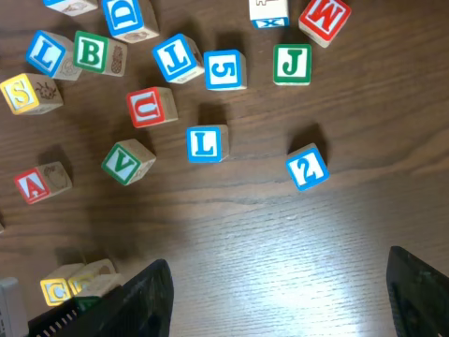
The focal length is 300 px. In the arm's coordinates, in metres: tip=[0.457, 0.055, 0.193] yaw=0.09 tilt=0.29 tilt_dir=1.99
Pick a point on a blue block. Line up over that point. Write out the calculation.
Blue block: at (305, 164)
Going straight down, the gripper lands at: (290, 178)
Gap right in the picture ≈ 0.012 m
Gap up in the picture ≈ 0.013 m
Picture right, in the arm's axes = (cos(yaw), sin(yaw)) = (cos(0.09), sin(0.09)) = (0.996, 0.090)
Picture up, in the arm's axes = (-sin(yaw), cos(yaw)) = (-0.090, 0.996)
Move = gap right × picture right + gap up × picture up = 0.012 × (0.996, 0.090) + 0.013 × (-0.090, 0.996) = (0.011, 0.014) m
Target = tip + move = (0.457, 0.055) + (0.011, 0.014) = (0.468, 0.069) m
Distance to move = √(0.011² + 0.014²) = 0.018 m
Lined up to begin with (within 0.02 m)? 0.018 < 0.02, so yes
